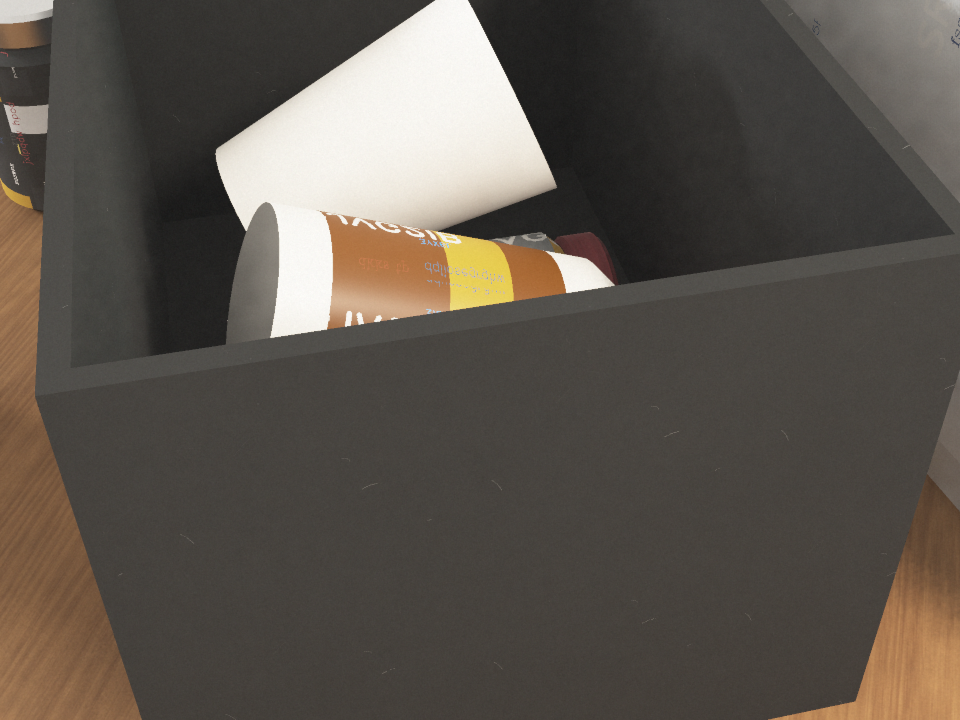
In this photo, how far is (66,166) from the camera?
1.005 feet

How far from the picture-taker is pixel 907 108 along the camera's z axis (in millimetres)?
418

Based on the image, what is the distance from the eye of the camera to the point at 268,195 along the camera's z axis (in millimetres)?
411

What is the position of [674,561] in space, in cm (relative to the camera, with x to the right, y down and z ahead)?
(4.9, 5.0, 32.6)

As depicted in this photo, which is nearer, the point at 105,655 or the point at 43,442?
the point at 105,655

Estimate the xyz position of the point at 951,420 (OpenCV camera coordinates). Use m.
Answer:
(0.158, 0.020, 0.438)

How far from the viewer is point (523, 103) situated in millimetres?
575

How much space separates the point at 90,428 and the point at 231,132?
0.32 m

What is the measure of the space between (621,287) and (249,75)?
0.31 meters

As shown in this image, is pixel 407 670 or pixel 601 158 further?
pixel 601 158

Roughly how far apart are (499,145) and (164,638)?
7.21 inches

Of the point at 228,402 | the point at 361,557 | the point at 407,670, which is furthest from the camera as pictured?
the point at 407,670

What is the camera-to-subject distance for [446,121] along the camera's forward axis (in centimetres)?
40.0

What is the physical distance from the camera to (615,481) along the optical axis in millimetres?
301

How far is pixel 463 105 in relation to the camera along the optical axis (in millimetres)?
398

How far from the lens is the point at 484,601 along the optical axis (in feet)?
1.05

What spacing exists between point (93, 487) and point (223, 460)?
2.7cm
